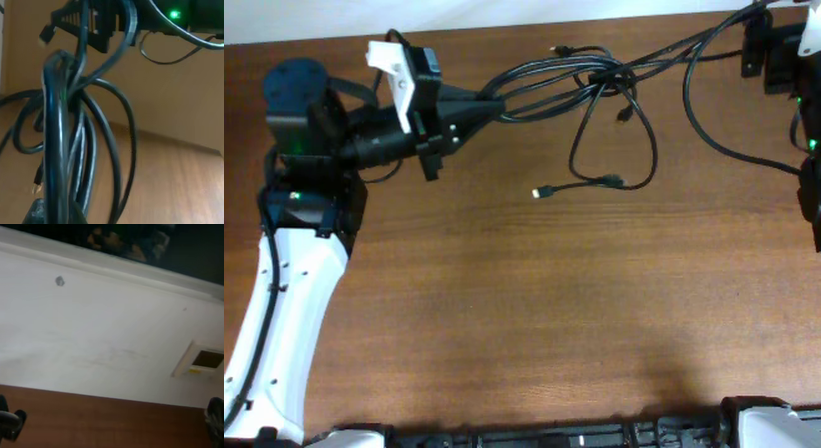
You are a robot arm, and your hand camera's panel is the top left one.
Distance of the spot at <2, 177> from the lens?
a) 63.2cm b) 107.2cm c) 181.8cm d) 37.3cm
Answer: a
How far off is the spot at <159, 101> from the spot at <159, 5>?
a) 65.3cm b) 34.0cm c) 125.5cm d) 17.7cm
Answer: a
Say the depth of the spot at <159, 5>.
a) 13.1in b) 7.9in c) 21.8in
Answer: a
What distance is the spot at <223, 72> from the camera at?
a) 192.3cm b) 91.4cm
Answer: b
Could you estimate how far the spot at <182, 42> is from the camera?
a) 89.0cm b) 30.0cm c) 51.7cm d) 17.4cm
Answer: a
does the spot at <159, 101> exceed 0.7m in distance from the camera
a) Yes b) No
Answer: a
